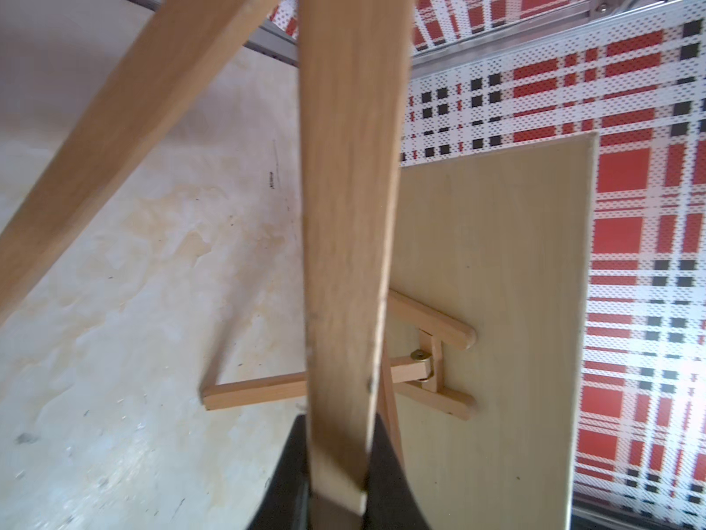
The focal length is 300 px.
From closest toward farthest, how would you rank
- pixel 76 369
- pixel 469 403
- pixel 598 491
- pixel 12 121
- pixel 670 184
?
pixel 12 121
pixel 76 369
pixel 469 403
pixel 670 184
pixel 598 491

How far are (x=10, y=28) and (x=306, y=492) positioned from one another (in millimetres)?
293

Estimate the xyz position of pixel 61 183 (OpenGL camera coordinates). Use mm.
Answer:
(-92, 24, -88)

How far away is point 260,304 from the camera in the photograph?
0.37 metres

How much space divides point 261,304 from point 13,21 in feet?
0.96

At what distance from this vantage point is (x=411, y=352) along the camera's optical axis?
0.34m

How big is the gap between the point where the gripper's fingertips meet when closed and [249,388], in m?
0.23

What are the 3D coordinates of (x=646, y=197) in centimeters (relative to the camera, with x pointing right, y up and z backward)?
(53.6, 11.7, -57.9)

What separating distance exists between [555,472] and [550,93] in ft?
2.00

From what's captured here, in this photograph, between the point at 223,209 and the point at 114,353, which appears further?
the point at 223,209

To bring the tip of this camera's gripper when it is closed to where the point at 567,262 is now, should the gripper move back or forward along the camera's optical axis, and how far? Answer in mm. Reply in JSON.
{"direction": "forward", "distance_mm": 134}

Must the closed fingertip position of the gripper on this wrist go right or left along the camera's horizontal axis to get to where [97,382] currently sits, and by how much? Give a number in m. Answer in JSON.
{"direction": "left", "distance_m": 0.188}

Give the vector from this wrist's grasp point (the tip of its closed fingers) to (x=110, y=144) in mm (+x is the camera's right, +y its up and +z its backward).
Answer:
(-65, 82, 14)

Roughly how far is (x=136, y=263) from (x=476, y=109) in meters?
0.67

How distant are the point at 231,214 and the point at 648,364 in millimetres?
848

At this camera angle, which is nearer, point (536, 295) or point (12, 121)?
point (12, 121)

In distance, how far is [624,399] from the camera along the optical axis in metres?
0.69

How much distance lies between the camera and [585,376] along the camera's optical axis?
71.0 cm

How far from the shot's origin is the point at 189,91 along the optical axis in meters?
0.08

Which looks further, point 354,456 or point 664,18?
point 664,18

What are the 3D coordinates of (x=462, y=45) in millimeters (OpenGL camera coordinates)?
(211, 401, -591)

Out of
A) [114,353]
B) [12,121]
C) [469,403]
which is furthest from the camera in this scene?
[469,403]

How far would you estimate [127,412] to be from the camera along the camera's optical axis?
0.764 feet

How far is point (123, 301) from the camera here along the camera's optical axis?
0.753ft

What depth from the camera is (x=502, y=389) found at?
28.2cm

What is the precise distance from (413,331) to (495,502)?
169mm

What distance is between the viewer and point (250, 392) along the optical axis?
0.962ft
